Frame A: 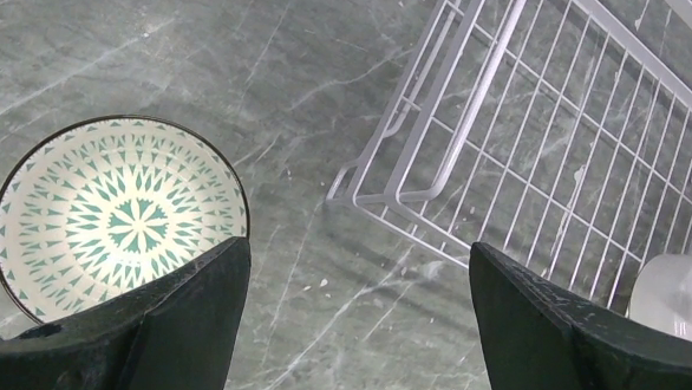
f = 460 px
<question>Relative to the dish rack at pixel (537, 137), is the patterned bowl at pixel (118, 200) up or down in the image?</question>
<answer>down</answer>
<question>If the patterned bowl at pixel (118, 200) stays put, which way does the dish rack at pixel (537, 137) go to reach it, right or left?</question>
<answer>left</answer>
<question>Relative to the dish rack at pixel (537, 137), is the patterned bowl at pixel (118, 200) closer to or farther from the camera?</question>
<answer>closer</answer>
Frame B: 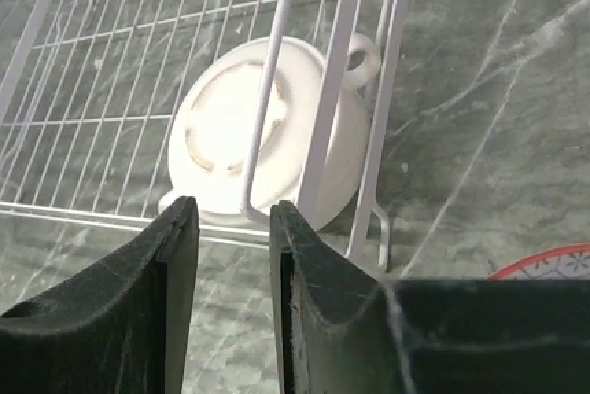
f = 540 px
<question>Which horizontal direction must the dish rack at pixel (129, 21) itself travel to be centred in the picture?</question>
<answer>right</answer>
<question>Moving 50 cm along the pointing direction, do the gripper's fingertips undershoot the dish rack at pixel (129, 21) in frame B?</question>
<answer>No.</answer>
